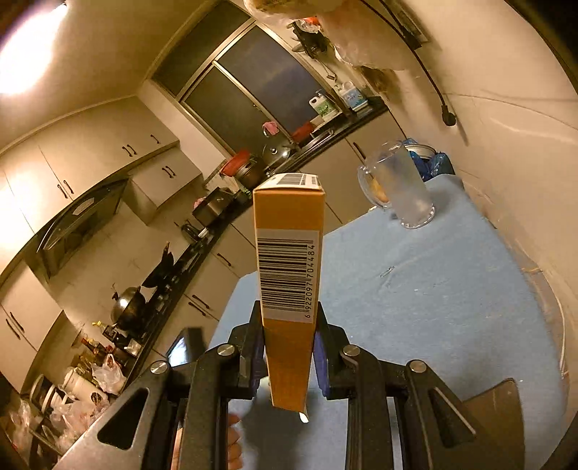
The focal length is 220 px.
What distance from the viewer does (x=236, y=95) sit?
1.63 m

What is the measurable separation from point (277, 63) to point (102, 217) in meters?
1.88

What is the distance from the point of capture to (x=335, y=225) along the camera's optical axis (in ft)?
5.21

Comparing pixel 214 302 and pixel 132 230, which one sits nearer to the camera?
pixel 214 302

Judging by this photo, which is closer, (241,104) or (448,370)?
(448,370)

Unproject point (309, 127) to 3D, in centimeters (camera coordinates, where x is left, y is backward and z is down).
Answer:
(-20.7, -166.3, -102.3)

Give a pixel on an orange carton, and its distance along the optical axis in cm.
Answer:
(289, 268), 8.4 cm

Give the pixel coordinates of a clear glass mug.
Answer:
[401, 192]

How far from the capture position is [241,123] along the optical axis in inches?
71.03

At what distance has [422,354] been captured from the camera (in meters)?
0.21

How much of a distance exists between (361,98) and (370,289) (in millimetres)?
1556

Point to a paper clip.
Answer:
[387, 271]

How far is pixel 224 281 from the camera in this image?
1466 mm

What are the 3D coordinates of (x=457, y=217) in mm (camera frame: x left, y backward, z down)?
(-307, -306, -58)

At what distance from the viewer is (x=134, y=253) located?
149.4cm

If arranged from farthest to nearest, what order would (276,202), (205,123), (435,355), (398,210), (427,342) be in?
(205,123), (398,210), (427,342), (435,355), (276,202)

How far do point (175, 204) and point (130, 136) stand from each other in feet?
2.79

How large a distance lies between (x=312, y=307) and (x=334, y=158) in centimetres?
136.7

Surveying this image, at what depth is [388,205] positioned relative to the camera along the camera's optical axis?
17.05 inches

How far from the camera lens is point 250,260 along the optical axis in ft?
5.77
